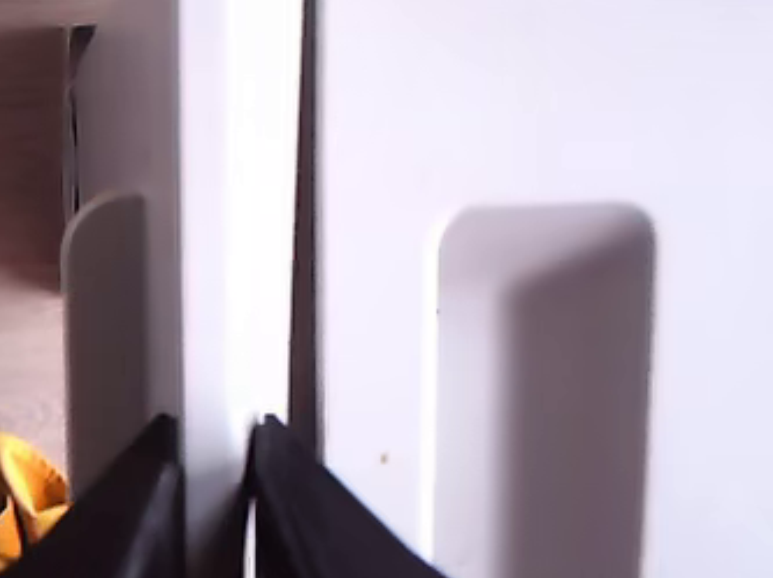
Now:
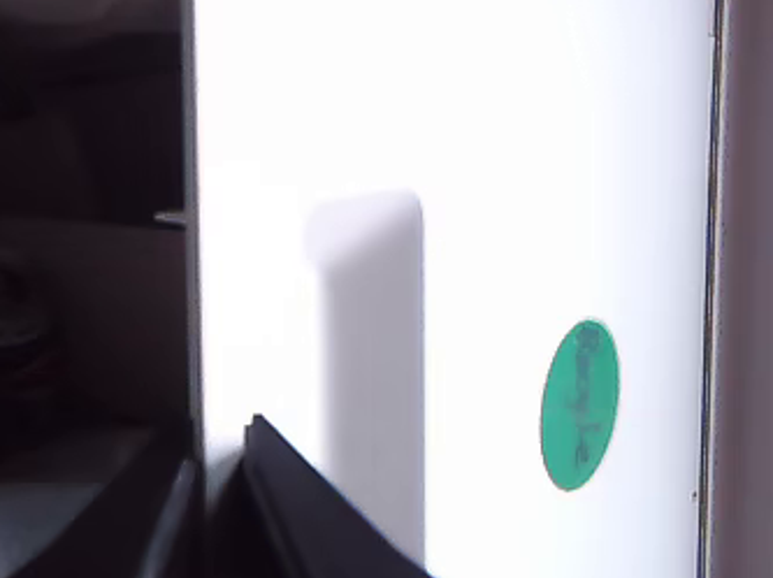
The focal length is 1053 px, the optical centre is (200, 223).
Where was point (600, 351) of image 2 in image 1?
out of view
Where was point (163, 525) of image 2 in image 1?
on the gripper
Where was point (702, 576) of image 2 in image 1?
out of view
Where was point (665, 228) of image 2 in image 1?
out of view
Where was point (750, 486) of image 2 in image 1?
out of view
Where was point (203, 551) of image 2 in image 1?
on the gripper
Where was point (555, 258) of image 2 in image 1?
out of view
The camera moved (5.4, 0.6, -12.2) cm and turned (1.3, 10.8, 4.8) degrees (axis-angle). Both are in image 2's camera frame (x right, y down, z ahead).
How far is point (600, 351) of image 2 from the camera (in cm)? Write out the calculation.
Same point in image 1: out of view, so can't triangulate
Depth by eye ≈ 22.7 cm
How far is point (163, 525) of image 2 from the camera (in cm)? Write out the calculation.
Same point in image 1: it moves with the camera, so can't triangulate
Depth by eye ≈ 9.9 cm
